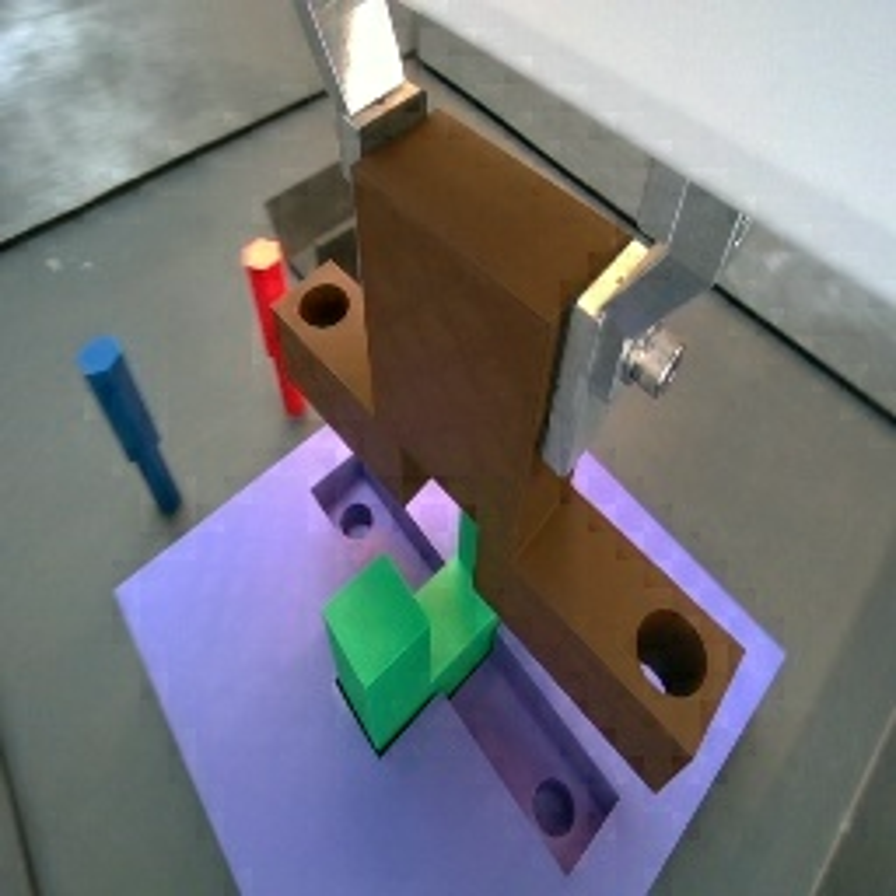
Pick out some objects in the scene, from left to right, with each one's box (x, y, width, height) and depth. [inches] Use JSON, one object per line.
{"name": "blue peg", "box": [77, 336, 105, 178], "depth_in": 10.7}
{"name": "purple base plate", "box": [119, 430, 665, 466], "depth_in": 10.1}
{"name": "red peg", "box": [242, 238, 62, 178], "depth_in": 12.3}
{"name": "green block", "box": [326, 556, 104, 193], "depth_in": 7.9}
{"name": "green block", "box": [416, 560, 81, 136], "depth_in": 9.8}

